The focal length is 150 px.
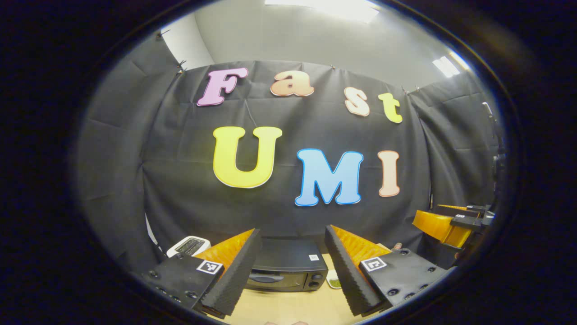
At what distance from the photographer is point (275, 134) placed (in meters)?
0.702

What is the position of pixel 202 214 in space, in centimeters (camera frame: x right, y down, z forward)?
(-48.3, 30.6, 65.8)

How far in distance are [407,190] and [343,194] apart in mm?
560

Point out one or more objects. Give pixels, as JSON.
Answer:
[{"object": "small bottle cap", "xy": [397, 246]}, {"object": "black electric oven", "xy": [288, 266]}]

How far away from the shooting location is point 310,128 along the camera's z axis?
720mm

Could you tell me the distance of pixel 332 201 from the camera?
713mm

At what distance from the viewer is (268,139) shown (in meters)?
0.699

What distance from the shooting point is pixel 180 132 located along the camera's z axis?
0.654 meters

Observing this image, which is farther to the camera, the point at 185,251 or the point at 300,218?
the point at 300,218

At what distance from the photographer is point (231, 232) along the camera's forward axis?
67.0 centimetres

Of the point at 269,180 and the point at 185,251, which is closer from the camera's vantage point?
the point at 185,251

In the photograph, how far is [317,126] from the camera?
72.2 cm

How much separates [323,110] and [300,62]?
0.466m

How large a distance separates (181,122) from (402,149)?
56.78 inches

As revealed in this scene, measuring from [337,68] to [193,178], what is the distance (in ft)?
3.978

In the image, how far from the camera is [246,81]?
711 mm

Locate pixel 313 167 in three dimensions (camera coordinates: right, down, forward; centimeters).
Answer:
(12.4, 1.1, 71.1)
